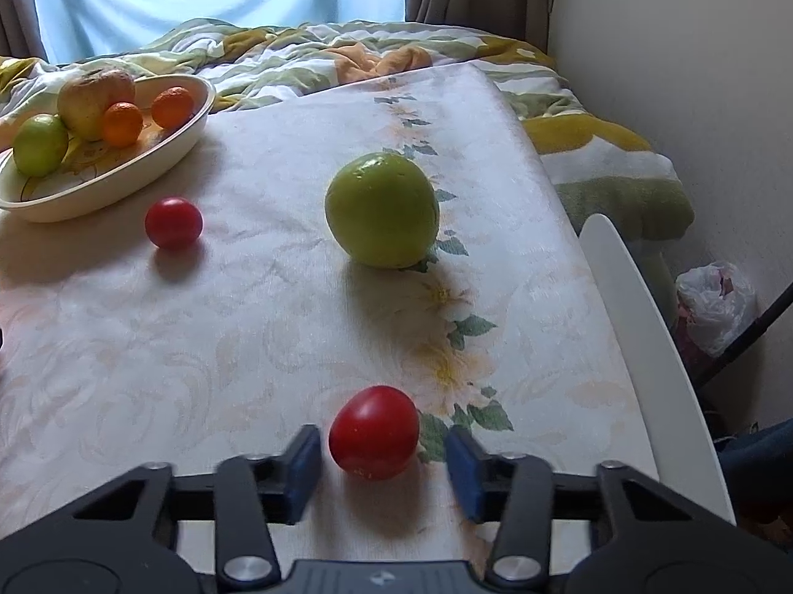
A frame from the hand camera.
The real-world width of the red fruit near (375, 431) is close to 1.1 inches.
Edge to edge, the green apple near (382, 209) spans 2.0 inches.
